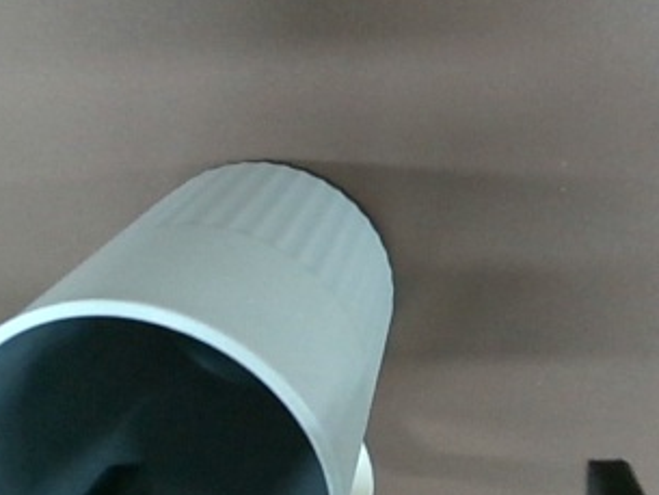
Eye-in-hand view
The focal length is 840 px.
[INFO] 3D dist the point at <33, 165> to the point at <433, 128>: 11.9 cm
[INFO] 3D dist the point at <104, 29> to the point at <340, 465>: 14.5 cm
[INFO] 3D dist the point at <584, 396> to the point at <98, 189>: 15.6 cm
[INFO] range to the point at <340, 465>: 14.9 cm
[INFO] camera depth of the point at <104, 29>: 23.4 cm
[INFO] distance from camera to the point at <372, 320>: 20.7 cm
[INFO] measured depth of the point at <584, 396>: 24.6 cm
